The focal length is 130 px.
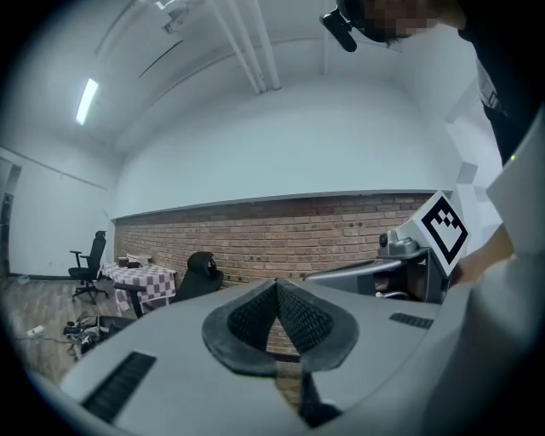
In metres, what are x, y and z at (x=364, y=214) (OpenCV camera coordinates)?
(0.693, -0.015, 0.870)

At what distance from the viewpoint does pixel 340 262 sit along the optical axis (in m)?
0.851

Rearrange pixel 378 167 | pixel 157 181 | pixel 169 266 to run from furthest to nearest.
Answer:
pixel 157 181 → pixel 169 266 → pixel 378 167

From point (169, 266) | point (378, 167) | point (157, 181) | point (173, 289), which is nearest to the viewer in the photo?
point (378, 167)

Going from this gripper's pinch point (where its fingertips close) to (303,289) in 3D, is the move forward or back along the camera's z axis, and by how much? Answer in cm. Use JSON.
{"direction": "back", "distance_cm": 2.3}

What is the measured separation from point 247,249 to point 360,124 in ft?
4.762

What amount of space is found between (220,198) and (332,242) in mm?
944

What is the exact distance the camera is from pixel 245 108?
3.796ft

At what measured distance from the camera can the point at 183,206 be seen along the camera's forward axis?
110.9 centimetres

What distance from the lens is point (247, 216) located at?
1.072 metres

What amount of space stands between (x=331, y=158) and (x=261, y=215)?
0.706 metres

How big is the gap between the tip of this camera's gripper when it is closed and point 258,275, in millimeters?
960

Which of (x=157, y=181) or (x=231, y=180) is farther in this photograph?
(x=157, y=181)

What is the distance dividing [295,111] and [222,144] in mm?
774

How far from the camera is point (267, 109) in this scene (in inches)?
42.69

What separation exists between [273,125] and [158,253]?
1.947 metres

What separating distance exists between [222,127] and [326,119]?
1047 mm

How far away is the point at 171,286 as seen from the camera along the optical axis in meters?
1.028

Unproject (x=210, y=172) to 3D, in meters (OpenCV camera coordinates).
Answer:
(-0.579, -0.403, 1.084)

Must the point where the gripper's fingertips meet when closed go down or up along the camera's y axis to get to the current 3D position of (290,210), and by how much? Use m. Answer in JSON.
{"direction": "up", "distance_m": 0.096}

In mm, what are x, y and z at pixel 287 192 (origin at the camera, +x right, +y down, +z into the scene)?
(97, -164, 893)

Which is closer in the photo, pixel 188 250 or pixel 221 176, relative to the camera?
pixel 221 176

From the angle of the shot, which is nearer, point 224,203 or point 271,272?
point 271,272

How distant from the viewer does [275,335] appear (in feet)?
2.751

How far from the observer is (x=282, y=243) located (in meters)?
0.971

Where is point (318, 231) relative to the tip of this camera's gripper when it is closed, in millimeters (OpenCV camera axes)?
(324, 60, 819)

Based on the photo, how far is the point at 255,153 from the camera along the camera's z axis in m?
1.010
